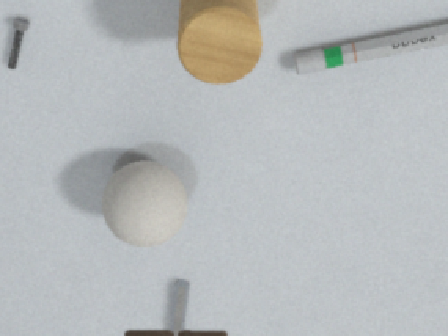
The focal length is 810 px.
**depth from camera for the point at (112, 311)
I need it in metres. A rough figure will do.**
0.47 metres

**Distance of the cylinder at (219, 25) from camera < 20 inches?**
Yes

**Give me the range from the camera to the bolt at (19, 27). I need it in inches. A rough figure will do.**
14 inches

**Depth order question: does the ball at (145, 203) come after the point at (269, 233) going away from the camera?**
No

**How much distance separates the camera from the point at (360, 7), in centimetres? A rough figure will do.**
37 centimetres

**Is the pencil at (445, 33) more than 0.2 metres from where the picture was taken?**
Yes

